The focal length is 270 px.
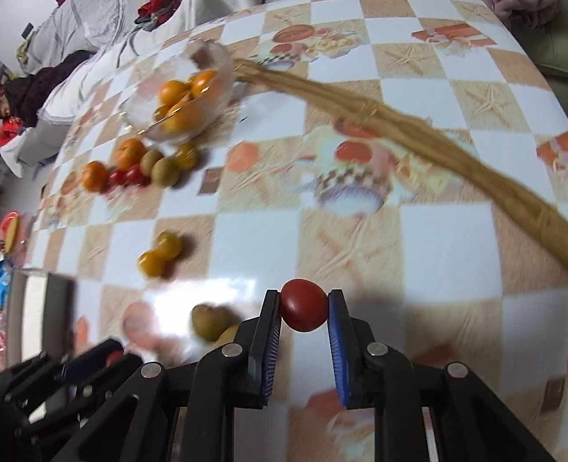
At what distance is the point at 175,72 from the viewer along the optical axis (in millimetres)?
260

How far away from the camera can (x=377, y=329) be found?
0.461 ft

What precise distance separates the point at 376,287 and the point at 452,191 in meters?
0.083

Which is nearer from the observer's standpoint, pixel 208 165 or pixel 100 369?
pixel 100 369

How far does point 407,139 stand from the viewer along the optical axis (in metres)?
0.163

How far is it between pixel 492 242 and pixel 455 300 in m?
0.046

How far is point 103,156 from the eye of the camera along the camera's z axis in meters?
0.300

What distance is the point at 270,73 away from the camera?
232 mm

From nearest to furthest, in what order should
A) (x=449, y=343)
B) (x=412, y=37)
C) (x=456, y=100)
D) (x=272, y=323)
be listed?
1. (x=272, y=323)
2. (x=449, y=343)
3. (x=456, y=100)
4. (x=412, y=37)

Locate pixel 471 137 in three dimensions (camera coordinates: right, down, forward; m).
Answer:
(0.141, -0.071, 0.158)

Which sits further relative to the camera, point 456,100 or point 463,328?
point 456,100

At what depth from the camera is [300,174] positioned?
191 mm

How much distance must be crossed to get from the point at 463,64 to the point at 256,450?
36.5cm

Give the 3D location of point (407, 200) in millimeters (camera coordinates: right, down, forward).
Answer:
(79, -20, 160)

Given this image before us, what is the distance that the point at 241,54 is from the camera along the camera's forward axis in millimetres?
276

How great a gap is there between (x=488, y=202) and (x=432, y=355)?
106 millimetres

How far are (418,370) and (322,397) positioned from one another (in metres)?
0.092

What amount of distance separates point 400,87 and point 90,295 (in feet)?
1.183

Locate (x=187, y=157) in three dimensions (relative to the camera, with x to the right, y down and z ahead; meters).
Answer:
(-0.082, -0.062, 0.213)

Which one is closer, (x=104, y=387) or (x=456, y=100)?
(x=104, y=387)

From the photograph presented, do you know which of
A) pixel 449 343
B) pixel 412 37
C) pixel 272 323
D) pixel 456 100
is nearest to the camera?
pixel 272 323

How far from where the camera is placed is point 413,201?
0.158 metres

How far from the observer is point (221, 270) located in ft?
0.603
